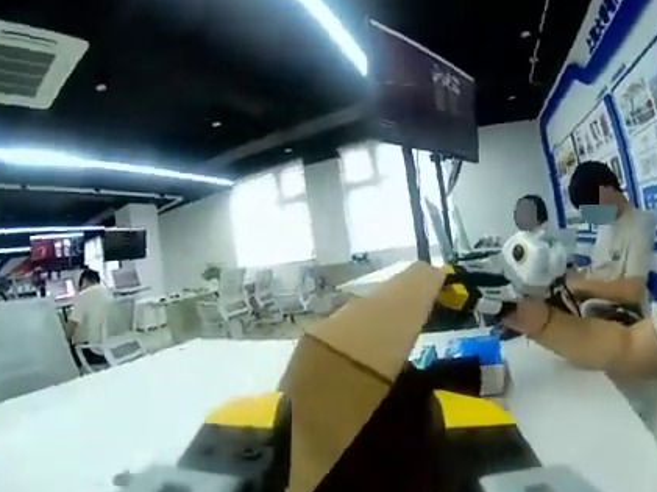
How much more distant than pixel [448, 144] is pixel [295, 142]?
approximately 3.5 m
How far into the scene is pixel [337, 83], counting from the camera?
approximately 3.1 m
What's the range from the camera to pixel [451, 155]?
approximately 1.0 m
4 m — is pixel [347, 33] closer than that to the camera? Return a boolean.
true
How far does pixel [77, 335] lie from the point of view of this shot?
approximately 2.0 m
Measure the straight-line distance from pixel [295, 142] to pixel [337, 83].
approximately 1.5 m
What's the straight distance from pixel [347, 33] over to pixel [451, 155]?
approximately 1.6 m
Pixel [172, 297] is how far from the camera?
approximately 3.5 m
